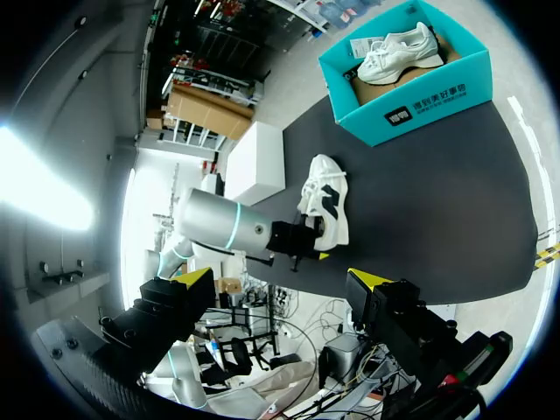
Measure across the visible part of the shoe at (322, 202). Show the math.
Actual span: about 12.4 cm
Endpoints: (299, 203), (343, 202)
Span in pixels = sqrt((343 - 299)^2 + (203 - 202)^2) = 44 px
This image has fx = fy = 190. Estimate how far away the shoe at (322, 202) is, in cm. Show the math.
Distance = focal length * actual span / span in pixels = 190 * 12.4 / 44 = 53.5 cm
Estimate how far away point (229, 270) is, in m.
3.356
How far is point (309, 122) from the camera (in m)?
0.680
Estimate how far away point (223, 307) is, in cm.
219.7
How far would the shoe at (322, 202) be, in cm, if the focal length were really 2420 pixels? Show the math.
Distance = focal length * actual span / span in pixels = 2420 * 12.4 / 44 = 682.0 cm
